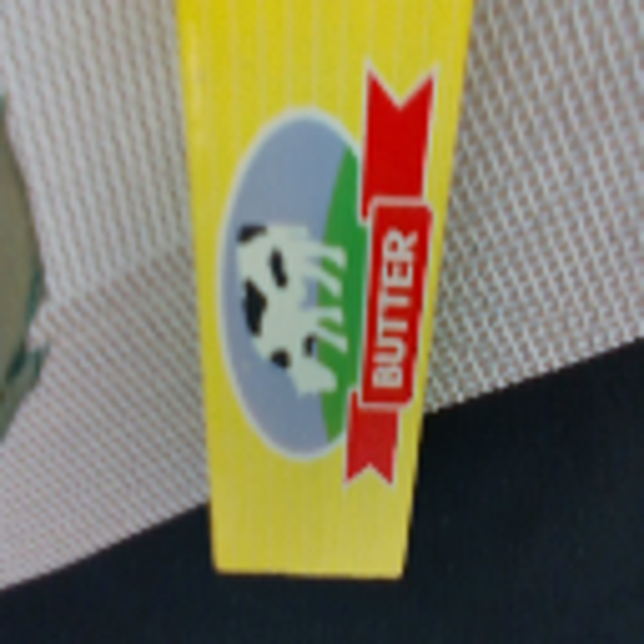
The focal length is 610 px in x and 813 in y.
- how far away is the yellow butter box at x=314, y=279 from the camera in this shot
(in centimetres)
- 9.5 cm
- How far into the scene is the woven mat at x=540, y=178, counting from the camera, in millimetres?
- 118 mm
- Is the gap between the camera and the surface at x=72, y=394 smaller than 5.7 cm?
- No
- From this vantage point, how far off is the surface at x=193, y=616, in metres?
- 0.164 m
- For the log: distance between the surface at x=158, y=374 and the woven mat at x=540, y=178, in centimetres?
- 8.4 cm
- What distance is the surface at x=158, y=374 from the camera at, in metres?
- 0.134 m
